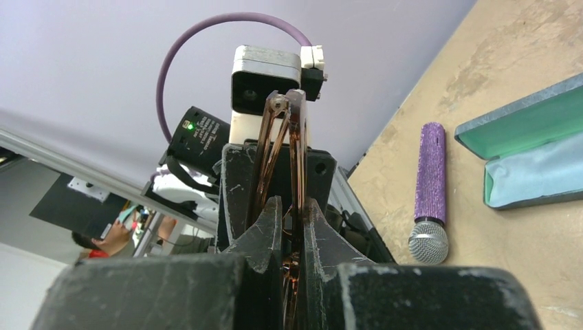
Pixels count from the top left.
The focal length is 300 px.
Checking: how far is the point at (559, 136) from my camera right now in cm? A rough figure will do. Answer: 32
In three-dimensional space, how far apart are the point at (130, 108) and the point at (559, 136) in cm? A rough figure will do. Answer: 75
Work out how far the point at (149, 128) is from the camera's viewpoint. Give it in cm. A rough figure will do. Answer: 69
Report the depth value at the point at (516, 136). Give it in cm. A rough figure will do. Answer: 34
